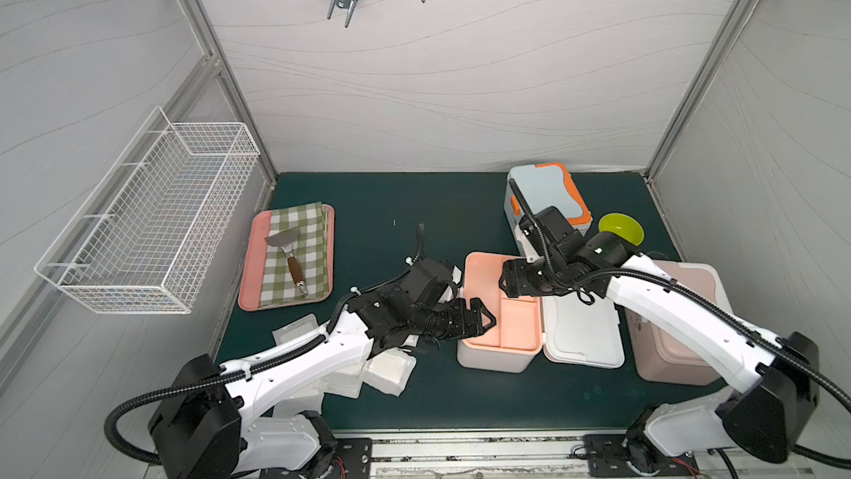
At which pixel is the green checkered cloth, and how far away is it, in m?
(311, 249), 1.050 m
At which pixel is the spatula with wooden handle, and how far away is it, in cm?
(290, 236), 108.2 cm
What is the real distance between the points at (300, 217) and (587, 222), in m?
0.76
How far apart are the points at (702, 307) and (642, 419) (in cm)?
31.0
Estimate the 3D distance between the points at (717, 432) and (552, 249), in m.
0.31
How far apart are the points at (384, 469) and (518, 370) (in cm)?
32.2
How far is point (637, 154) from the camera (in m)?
1.22
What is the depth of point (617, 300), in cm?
52.6
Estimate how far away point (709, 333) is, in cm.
45.4
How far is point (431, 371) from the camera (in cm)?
85.3
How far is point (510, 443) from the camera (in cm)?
77.9
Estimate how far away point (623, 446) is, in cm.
75.2
